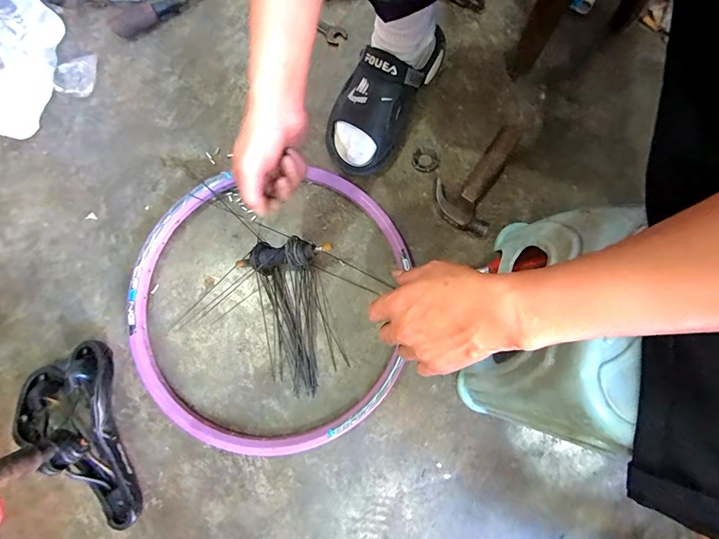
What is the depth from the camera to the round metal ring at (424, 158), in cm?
56.5
